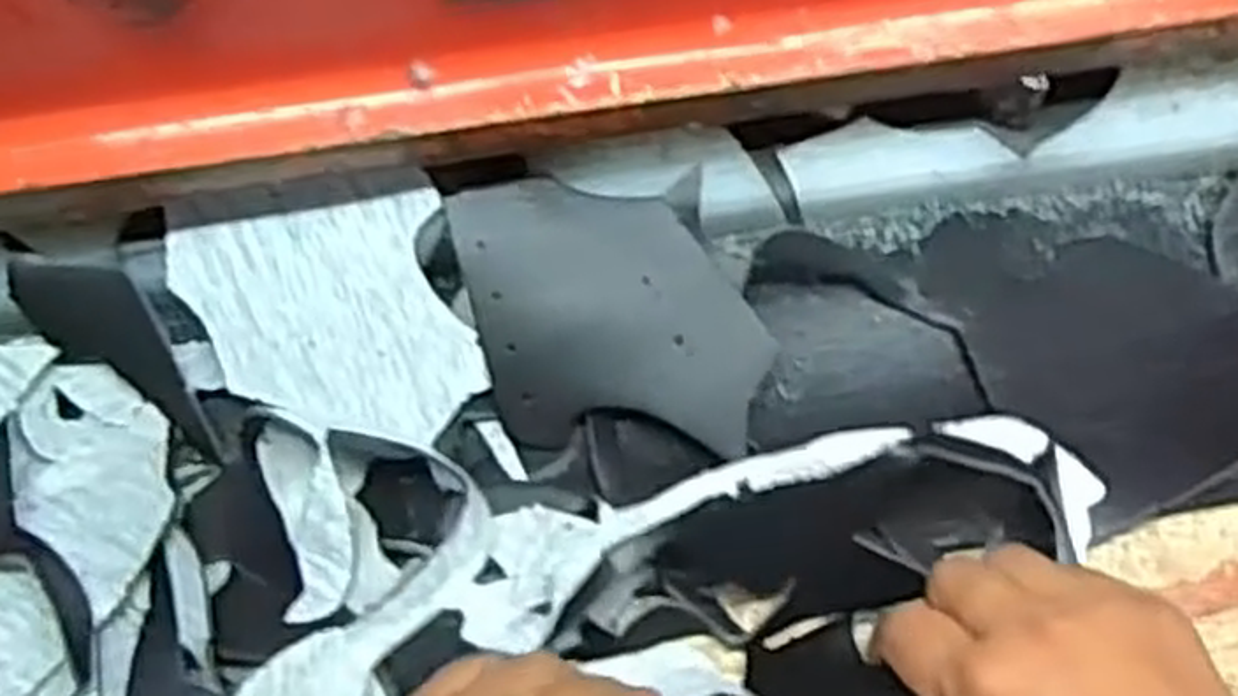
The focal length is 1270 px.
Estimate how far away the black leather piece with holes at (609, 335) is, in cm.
48.7
